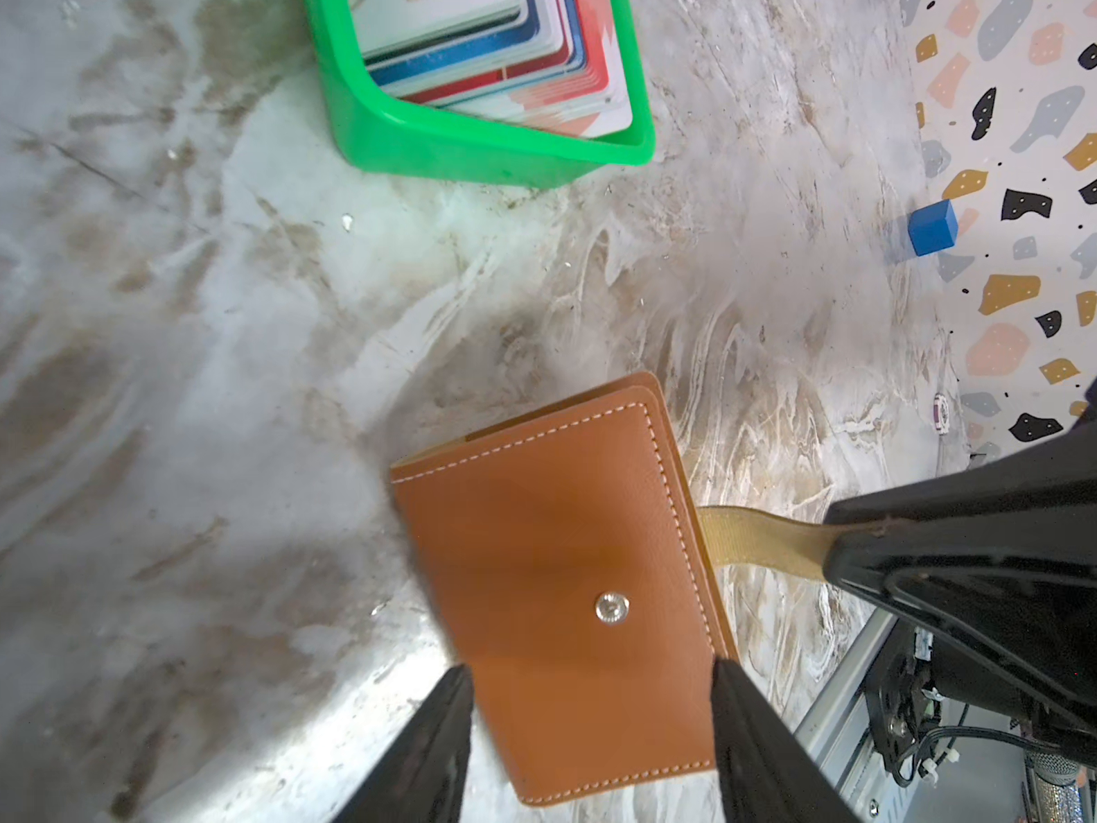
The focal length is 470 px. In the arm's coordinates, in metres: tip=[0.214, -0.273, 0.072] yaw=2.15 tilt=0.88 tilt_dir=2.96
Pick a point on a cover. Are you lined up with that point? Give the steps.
Cover: at (553, 553)
Spot straight below the gripper: (476, 642)
Offset right in the image ~ 0.010 m
Offset up in the image ~ 0.023 m
Image right, in the arm's axes = (cos(yaw), sin(yaw)) = (cos(2.15), sin(2.15)) = (-0.547, 0.837)
Image up, in the arm's axes = (-sin(yaw), cos(yaw)) = (-0.837, -0.547)
Move = offset right * image right + offset up * image up = 0.010 * (-0.547, 0.837) + 0.023 * (-0.837, -0.547) = (-0.025, -0.004) m
Goal = tip + move = (0.214, -0.273) + (-0.025, -0.004) = (0.189, -0.277) m
Length of the move = sqrt((-0.025)**2 + (-0.004)**2) = 0.025 m
Lined up (within 0.02 m)? 0.025 >= 0.02, so no
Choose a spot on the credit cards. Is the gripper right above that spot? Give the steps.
Credit cards: at (496, 55)
Spot straight below the gripper: (476, 642)
Offset right in the image ~ -0.008 m, after correcting for the viewing angle (in raw pixels, the point is right of the landing spot)
Offset up in the image ~ 0.150 m
Image right, in the arm's axes = (cos(yaw), sin(yaw)) = (cos(2.15), sin(2.15)) = (-0.547, 0.837)
Image up, in the arm's axes = (-sin(yaw), cos(yaw)) = (-0.837, -0.547)
Move = offset right * image right + offset up * image up = -0.008 * (-0.547, 0.837) + 0.150 * (-0.837, -0.547) = (-0.121, -0.089) m
Goal = tip + move = (0.214, -0.273) + (-0.121, -0.089) = (0.093, -0.362) m
Length of the move = sqrt((-0.121)**2 + (-0.089)**2) = 0.150 m
Lined up (within 0.02 m)? 0.150 >= 0.02, so no
